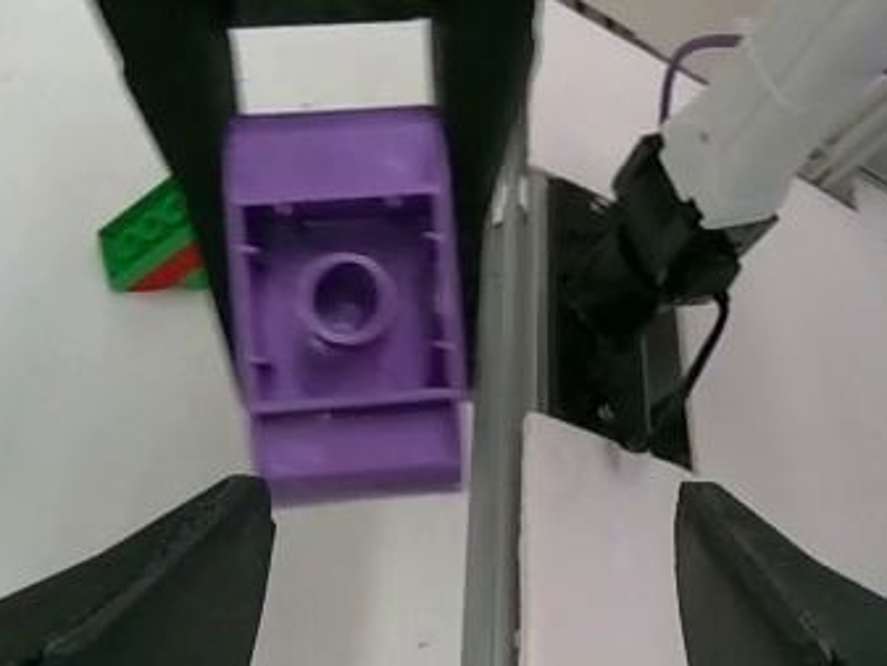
Question: Drag the green lego located at (146, 243) horizontally toward the nearest side edge of the frame. Which of its sides is at the back, right or left?
Answer: Right.

Question: Suppose a cable pulls the purple lego located at (340, 211) and the green lego located at (146, 243) toward the lens at the same speed. Does the green lego located at (146, 243) arrive first?
Answer: No.

Question: With one ping from a sonar on the camera, would it pick up the echo off the purple lego located at (340, 211) after the one off the green lego located at (146, 243)?
Answer: No.

Question: In standard pixel coordinates, does the purple lego located at (340, 211) have a larger x-coordinate than the green lego located at (146, 243)?
Answer: Yes.

